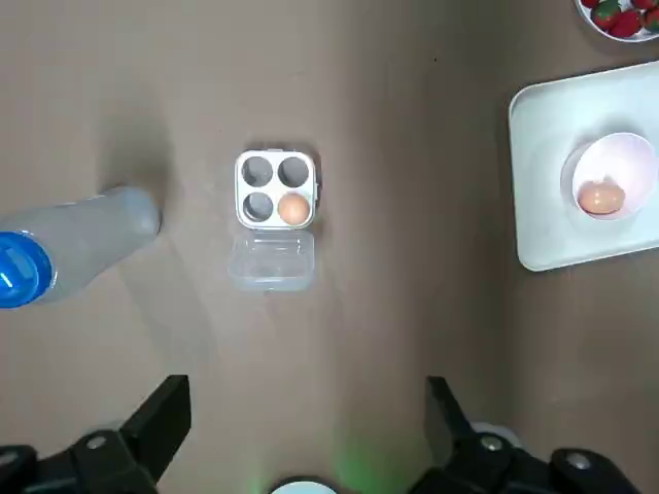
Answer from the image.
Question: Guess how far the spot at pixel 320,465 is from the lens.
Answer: 66.8 cm

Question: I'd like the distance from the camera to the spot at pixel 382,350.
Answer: 62.5 cm

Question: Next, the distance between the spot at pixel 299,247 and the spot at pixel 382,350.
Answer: 22.0 cm

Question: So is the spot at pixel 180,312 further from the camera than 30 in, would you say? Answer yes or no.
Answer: no

